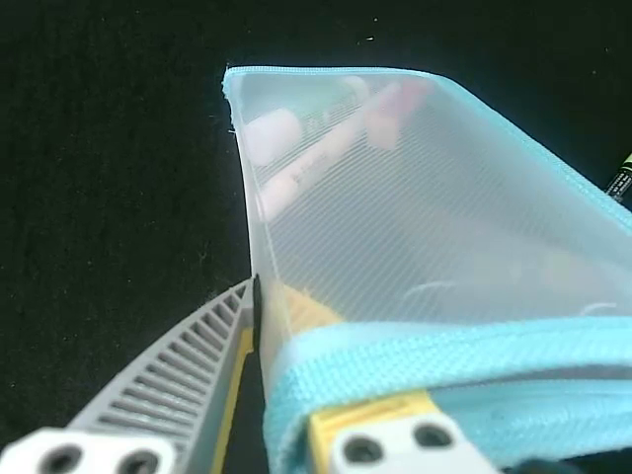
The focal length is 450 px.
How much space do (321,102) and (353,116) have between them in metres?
0.020

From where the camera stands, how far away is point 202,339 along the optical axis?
4.28 inches

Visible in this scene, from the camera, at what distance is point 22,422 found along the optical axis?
23.8 centimetres

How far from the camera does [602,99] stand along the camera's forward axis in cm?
28.4

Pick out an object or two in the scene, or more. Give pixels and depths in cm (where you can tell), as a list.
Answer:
- pouch [415,217]
- white pen-like stick [306,168]: 23.2 cm

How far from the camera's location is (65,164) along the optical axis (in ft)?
0.820

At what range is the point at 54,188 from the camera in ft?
0.816

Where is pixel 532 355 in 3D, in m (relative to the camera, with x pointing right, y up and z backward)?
(0.048, -0.026, -0.095)

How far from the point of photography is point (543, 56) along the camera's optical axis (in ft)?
0.927

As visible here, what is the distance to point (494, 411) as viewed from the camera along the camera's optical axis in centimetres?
11.1

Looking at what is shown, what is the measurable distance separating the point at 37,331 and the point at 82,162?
0.095 m

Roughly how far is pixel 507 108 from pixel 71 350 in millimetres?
288

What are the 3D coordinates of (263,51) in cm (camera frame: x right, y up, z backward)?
(-2.5, 10.6, -26.5)

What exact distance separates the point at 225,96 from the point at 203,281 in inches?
4.22

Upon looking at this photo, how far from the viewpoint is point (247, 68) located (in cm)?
26.1
